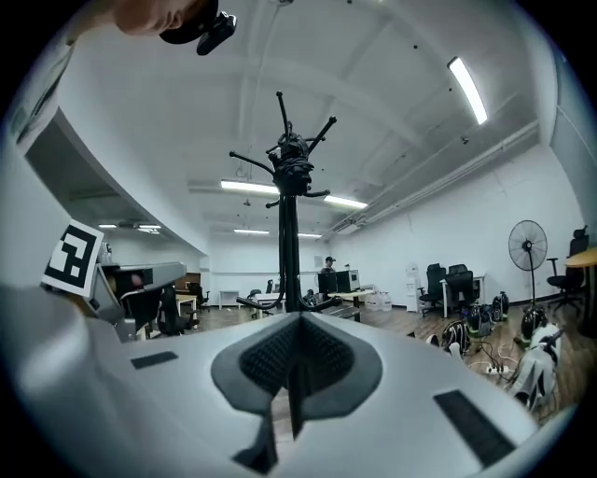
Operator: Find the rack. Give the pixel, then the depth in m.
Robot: <288, 244>, 0.34 m
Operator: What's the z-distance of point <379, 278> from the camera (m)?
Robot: 4.27
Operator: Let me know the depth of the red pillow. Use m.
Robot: No red pillow in this image.
